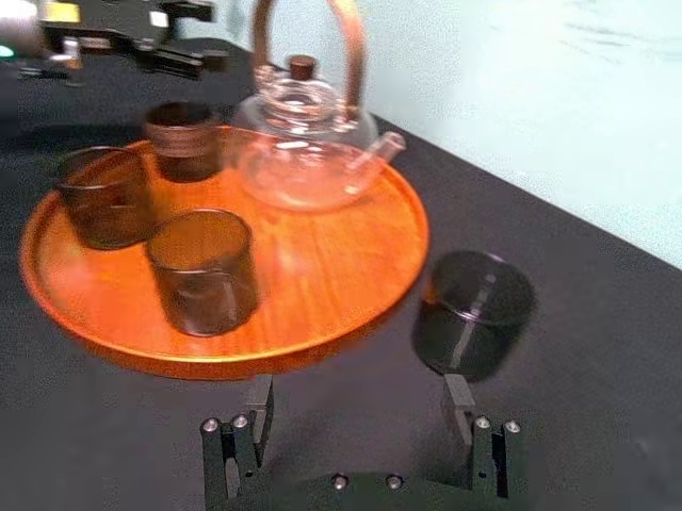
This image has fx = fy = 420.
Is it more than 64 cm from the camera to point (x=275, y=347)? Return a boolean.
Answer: False
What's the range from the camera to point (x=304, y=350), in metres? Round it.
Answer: Approx. 0.26 m.
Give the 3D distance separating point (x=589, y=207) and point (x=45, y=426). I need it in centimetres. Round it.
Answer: Approx. 49 cm.
